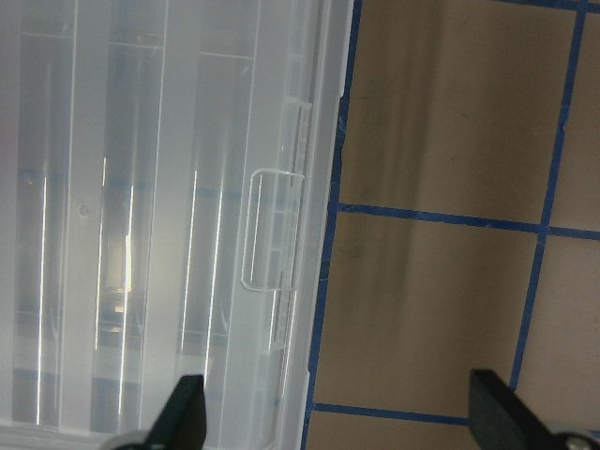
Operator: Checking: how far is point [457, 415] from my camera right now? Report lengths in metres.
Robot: Point [457, 415] sits about 0.517 m away.
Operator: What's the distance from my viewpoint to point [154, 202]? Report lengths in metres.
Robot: Its depth is about 0.426 m.
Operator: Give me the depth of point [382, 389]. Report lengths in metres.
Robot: 0.513 m from the camera.
